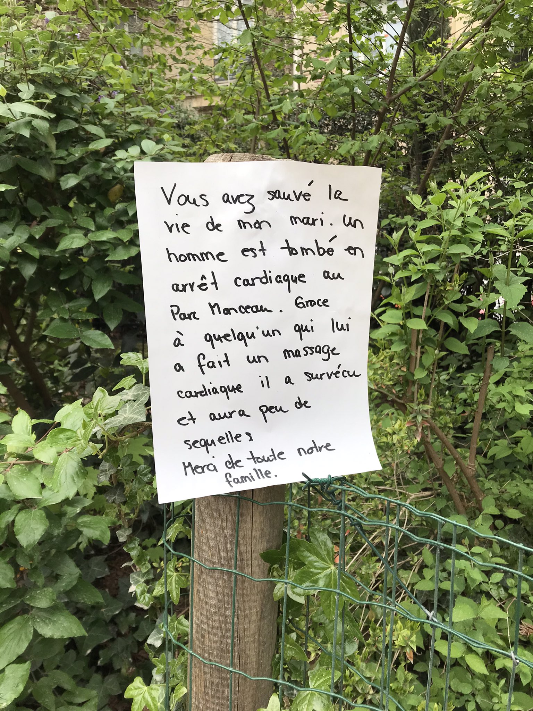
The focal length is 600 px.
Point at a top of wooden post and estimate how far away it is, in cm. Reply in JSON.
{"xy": [239, 158], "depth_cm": 55.6}
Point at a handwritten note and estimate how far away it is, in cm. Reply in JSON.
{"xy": [257, 320], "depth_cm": 55.6}
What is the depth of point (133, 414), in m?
0.631
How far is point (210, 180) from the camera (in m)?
0.523
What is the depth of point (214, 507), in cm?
59.0
